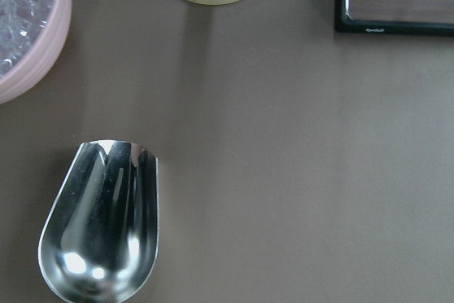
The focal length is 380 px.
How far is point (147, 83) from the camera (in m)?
0.36
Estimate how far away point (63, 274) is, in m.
0.31
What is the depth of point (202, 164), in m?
0.35
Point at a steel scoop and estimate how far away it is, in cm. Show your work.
Pixel: (100, 229)
Opposite edges: (39, 265), (153, 265)
Span in the image = 153 − 39 = 114 px
Real span ≈ 9.3 cm
Depth = focal length × real span ÷ span in the image = 380 × 9.3 ÷ 114 = 31.0 cm
